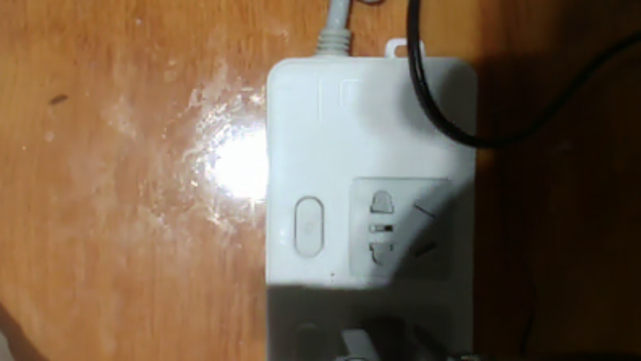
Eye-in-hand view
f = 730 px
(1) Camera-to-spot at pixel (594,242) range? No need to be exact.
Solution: I'd say 275 mm.
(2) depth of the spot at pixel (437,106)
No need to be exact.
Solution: Roughly 242 mm from the viewpoint.
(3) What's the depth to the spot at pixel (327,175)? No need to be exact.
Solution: Approximately 244 mm.
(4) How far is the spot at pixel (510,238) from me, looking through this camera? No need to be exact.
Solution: 275 mm.
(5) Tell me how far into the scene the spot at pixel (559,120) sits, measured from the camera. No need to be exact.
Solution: 273 mm.
